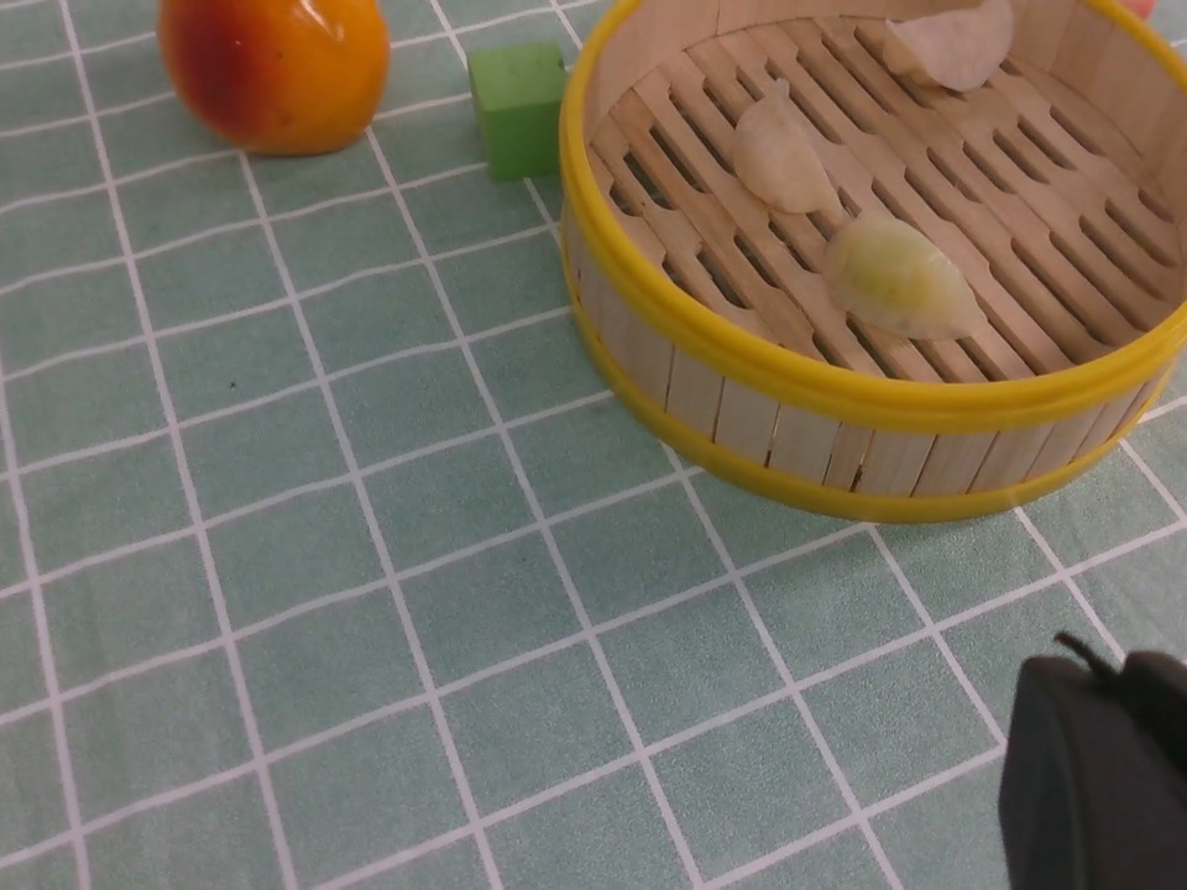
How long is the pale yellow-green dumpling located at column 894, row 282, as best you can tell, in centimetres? 5.8cm
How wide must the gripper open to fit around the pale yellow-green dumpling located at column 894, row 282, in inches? 1.2in
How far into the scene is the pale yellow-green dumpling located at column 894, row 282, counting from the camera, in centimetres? 35.6cm
